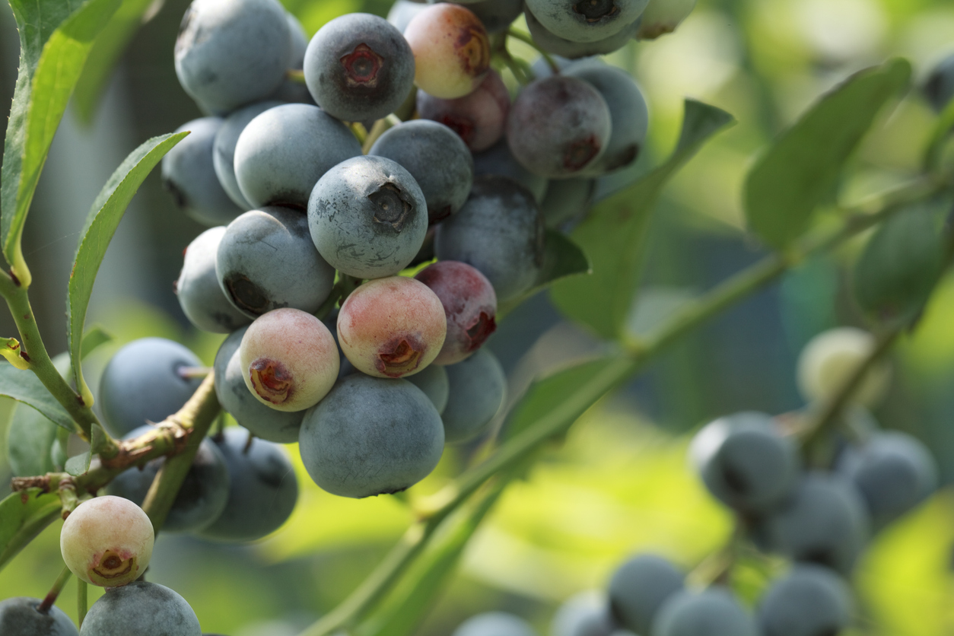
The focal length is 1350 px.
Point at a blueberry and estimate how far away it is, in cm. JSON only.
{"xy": [371, 437], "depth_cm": 15.5}
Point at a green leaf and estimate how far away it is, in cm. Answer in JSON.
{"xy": [103, 234], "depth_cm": 16.1}
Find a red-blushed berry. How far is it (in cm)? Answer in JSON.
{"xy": [391, 327], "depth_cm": 15.2}
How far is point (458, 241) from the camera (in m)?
0.171
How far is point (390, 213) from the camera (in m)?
0.154
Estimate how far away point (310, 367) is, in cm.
15.4
